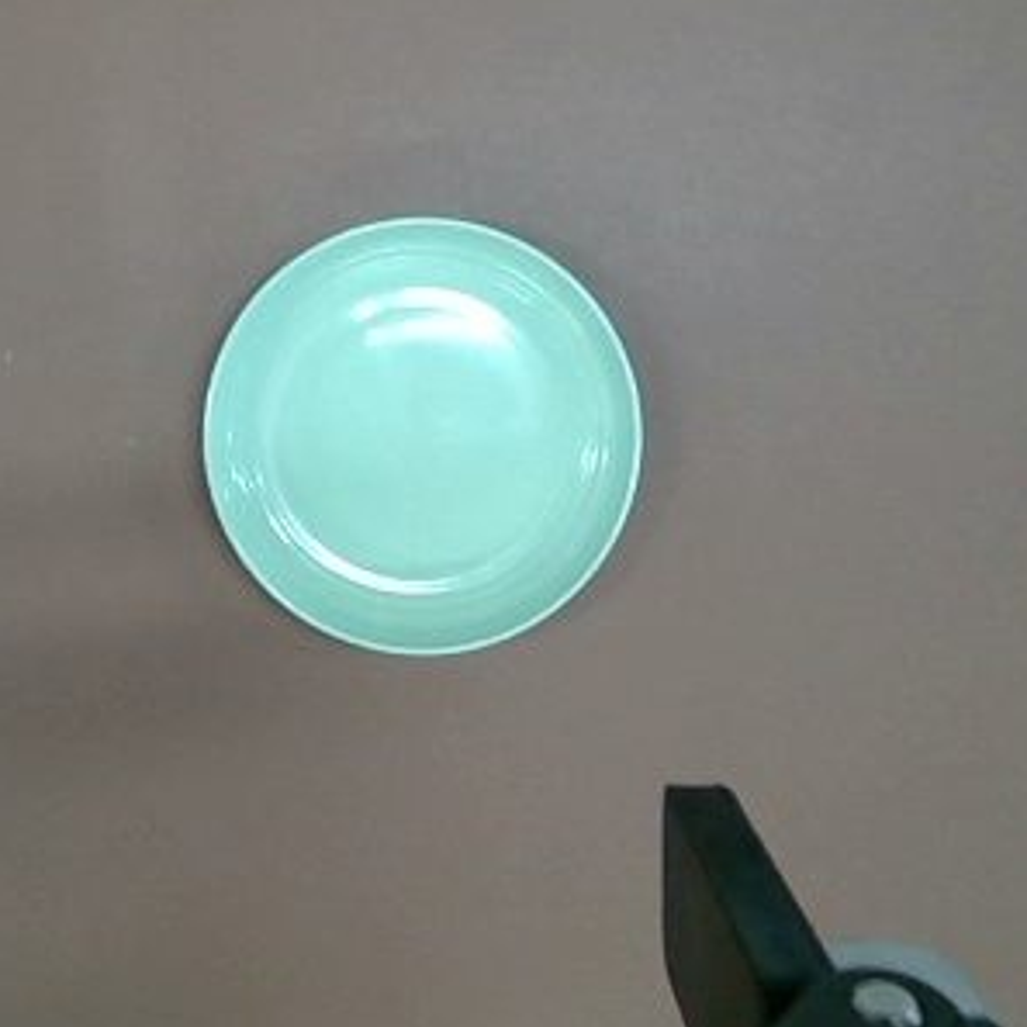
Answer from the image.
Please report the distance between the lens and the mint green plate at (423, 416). 624 mm
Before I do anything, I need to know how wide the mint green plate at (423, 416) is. 197 mm
